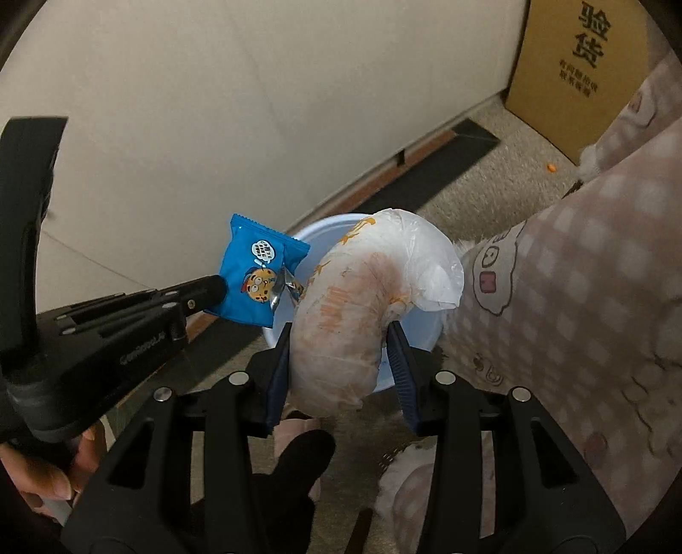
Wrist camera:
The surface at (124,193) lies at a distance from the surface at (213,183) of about 15.2 centimeters.
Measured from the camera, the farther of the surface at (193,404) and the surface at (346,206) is the surface at (346,206).
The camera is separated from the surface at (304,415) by 50.4 centimeters.
